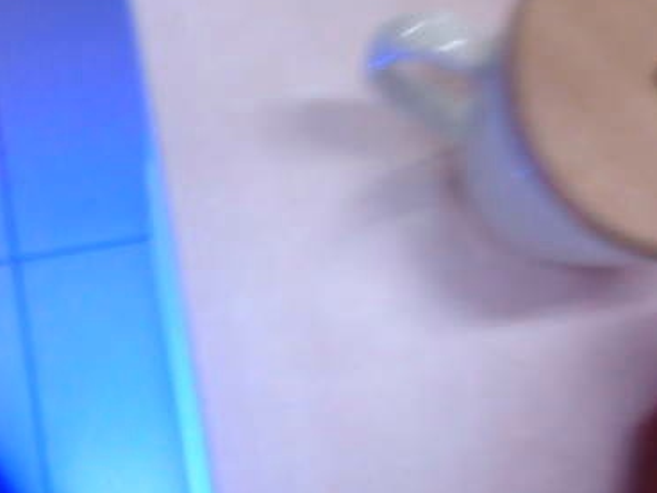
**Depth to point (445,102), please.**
26.4 cm

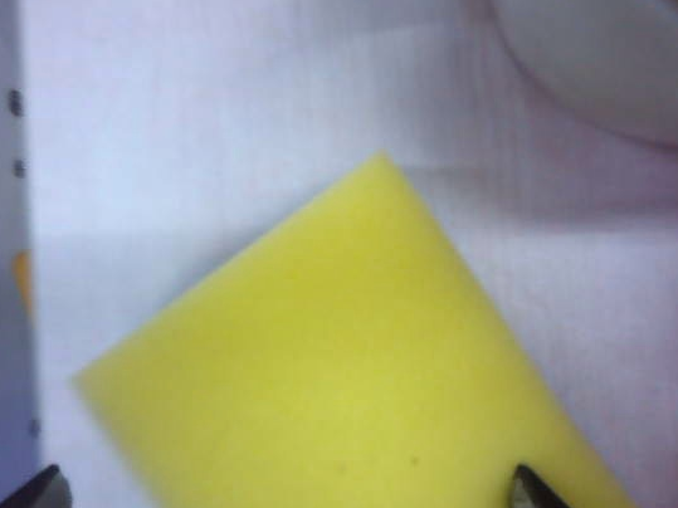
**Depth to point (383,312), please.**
9.7 cm

